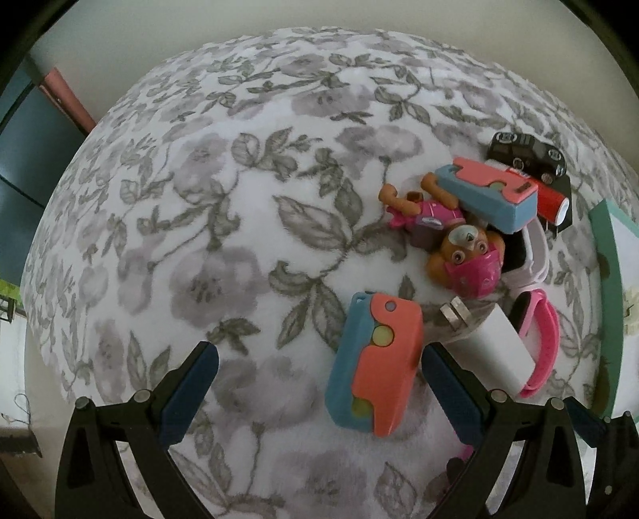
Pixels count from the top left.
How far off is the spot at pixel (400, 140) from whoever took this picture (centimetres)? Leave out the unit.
16.9
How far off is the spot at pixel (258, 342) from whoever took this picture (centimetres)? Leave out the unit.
13.8
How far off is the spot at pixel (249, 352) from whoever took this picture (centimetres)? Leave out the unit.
13.7
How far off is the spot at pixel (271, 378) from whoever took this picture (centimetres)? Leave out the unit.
13.1
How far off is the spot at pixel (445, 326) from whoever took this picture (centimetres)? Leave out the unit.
12.8
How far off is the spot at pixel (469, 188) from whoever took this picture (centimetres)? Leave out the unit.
11.4
